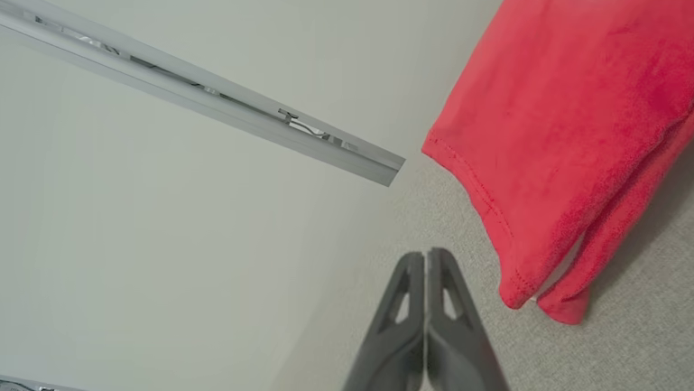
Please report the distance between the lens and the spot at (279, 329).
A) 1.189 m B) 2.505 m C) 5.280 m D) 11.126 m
A
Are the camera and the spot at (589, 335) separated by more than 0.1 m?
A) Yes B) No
A
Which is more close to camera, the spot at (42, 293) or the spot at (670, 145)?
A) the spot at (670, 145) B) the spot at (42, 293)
A
